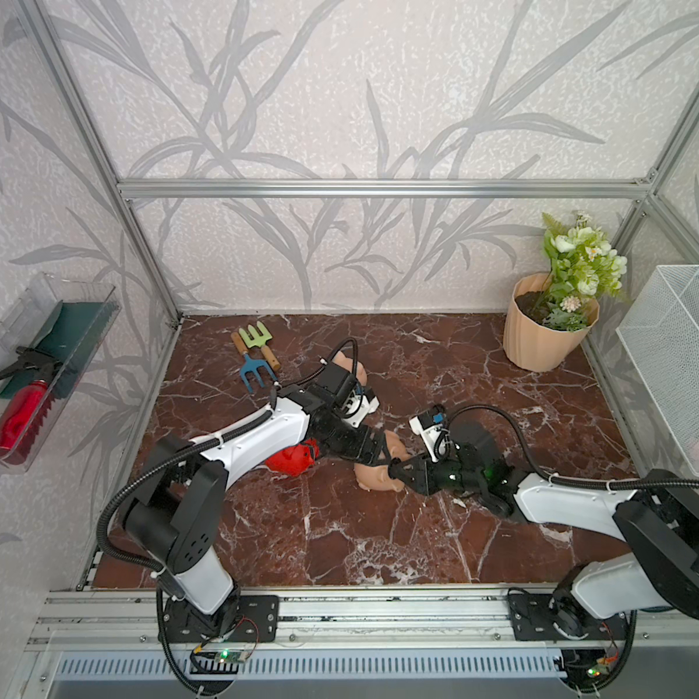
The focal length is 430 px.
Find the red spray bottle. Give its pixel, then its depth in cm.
(18, 422), 59.9 cm
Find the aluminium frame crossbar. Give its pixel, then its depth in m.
(132, 190), 0.949 m
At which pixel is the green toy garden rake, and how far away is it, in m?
(261, 340), 1.155 m
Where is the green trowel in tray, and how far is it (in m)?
(72, 331), 0.769 m
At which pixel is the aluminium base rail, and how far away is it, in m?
(456, 643), 0.731 m
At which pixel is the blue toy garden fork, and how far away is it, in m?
(249, 365), 1.100 m
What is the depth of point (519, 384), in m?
1.08
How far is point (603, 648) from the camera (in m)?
0.72
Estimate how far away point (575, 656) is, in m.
0.83
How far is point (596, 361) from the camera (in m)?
1.17
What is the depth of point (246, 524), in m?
0.86
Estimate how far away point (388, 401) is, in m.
1.05
